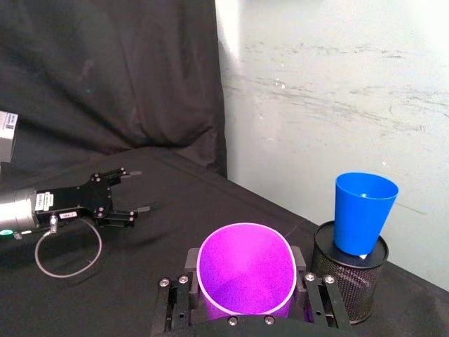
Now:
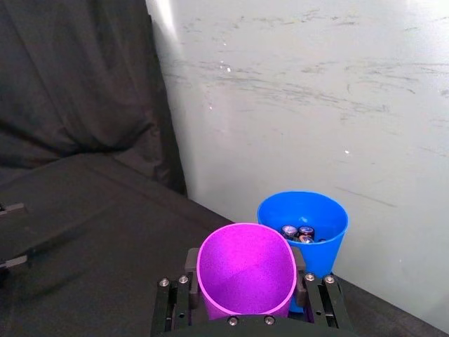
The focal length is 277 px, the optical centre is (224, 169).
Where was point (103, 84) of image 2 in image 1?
[178, 90]
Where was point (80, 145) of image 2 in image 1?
[149, 139]
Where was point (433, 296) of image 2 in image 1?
out of view
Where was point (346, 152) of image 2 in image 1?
[383, 163]
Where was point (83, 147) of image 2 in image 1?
[152, 140]
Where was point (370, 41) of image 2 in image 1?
[413, 72]
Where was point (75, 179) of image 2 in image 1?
[147, 166]
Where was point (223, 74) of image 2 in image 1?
[277, 90]
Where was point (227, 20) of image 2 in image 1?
[287, 45]
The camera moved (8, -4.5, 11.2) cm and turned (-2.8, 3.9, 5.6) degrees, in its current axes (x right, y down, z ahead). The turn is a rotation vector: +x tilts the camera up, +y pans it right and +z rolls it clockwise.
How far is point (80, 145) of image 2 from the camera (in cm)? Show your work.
In image 1: (149, 139)
Lens distortion: small
Corrected for the turn = (149, 139) rotated by (2.8, -3.9, -5.6) degrees = (125, 133)
Parallax in x = 125 - 80 = 45 px
Pixels from centre = 125 - 224 = -99 px
Depth = (focal length * move right - pixels from centre * move ahead) / parallax = (277 * 8 - (-99) * 11.2) / 45 = (2216 - (-1108.8)) / 45 = 3324.8 / 45 = 73.9 cm
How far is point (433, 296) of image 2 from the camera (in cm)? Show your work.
In image 1: out of view, so can't triangulate
Depth by eye ≈ 55.5 cm
